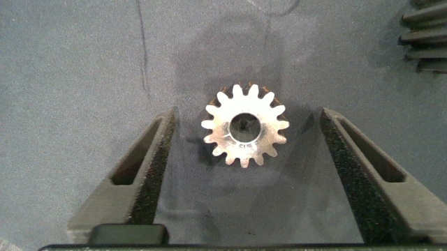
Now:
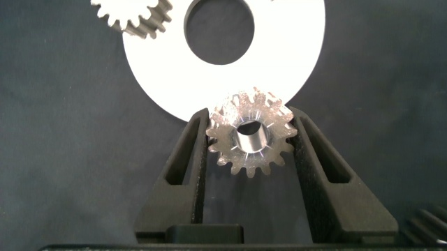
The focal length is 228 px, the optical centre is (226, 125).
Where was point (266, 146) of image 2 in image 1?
moved
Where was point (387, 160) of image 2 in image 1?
out of view
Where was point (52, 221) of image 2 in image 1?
out of view
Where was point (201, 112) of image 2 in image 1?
on the gripper
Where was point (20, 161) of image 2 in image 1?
out of view
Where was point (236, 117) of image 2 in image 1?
moved
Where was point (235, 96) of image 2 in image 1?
moved
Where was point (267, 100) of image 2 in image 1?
moved
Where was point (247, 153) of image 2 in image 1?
moved
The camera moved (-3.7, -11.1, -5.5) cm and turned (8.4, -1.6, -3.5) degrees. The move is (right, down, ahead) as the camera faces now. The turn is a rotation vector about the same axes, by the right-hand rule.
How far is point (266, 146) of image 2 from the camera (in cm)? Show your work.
In image 1: it moved, so can't triangulate
Depth ≈ 10.4 cm
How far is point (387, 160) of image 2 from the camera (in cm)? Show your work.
In image 1: out of view, so can't triangulate
Depth ≈ 16.5 cm
